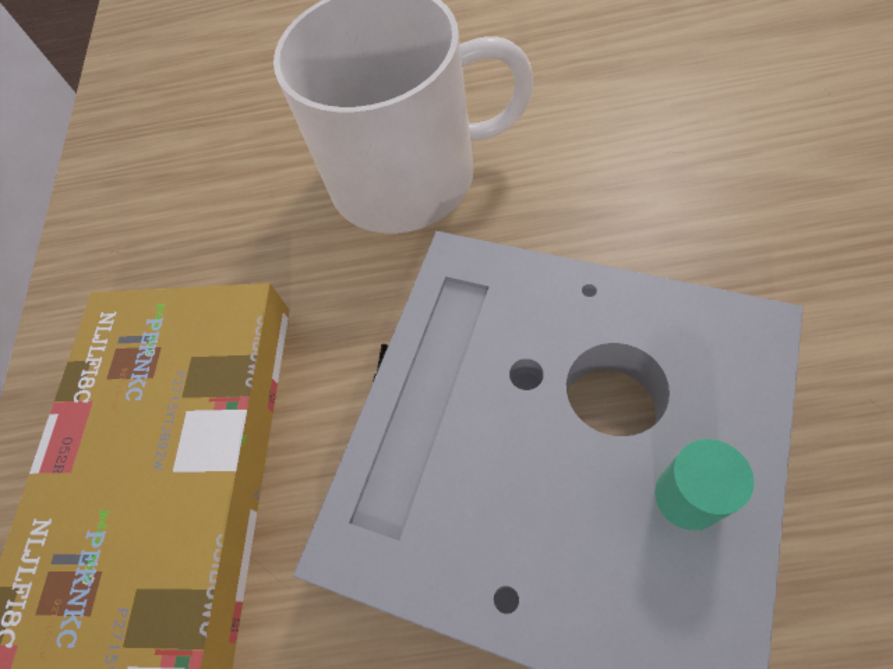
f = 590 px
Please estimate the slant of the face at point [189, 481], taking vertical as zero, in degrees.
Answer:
90
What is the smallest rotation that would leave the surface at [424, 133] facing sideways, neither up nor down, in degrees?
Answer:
0
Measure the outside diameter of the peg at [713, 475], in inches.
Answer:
1
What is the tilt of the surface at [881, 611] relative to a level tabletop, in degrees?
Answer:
0
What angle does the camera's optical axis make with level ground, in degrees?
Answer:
62
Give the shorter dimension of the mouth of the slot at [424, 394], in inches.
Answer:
1
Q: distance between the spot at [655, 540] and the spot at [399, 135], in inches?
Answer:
8
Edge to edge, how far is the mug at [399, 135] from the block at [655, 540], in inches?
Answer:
1
